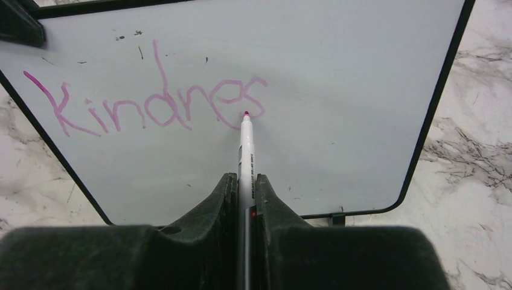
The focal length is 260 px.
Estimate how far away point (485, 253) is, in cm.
27.5
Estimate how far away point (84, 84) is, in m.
0.178
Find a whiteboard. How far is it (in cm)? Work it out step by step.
Position in the image: (141, 83)
Endpoints: (32, 121), (431, 98)
Size in pixels = sqrt((431 - 32)**2 + (121 - 98)**2) = 400 px
Actual size ~ 29.4 cm
Distance = focal length * actual size / size in pixels = 260 * 29.4 / 400 = 19.1 cm
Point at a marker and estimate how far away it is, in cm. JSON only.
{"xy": [246, 150], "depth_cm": 15.4}
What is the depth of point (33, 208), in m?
0.309
